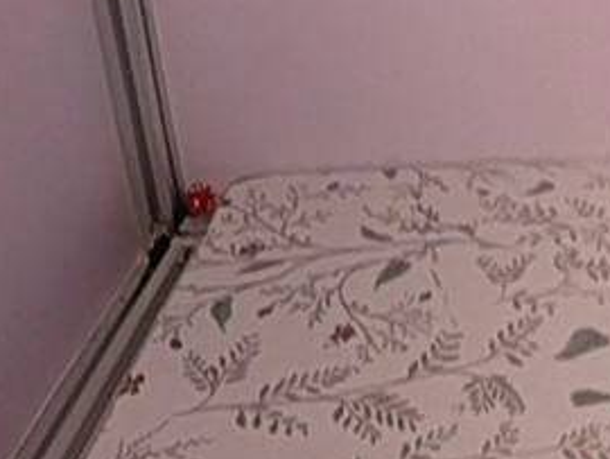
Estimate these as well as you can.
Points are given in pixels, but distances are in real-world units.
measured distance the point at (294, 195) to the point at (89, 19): 0.185 metres.
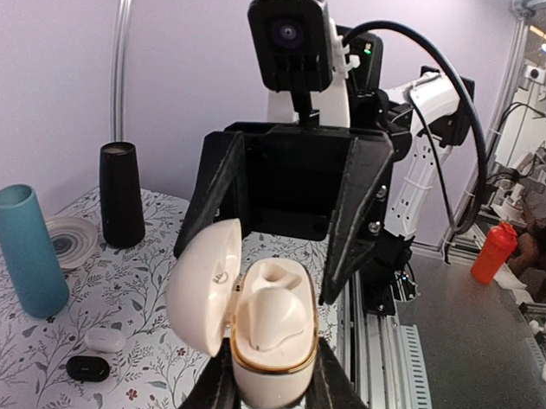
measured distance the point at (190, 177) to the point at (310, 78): 0.741 metres.
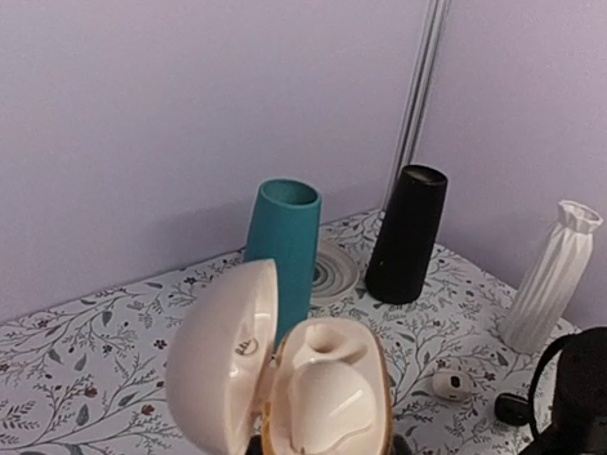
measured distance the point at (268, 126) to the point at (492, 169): 0.456 metres.
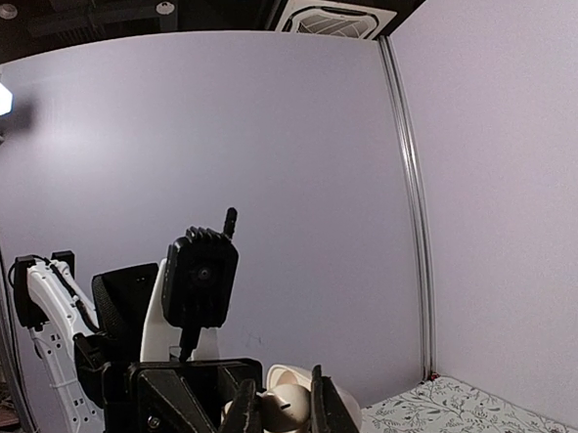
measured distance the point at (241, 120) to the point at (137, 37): 0.335 metres.
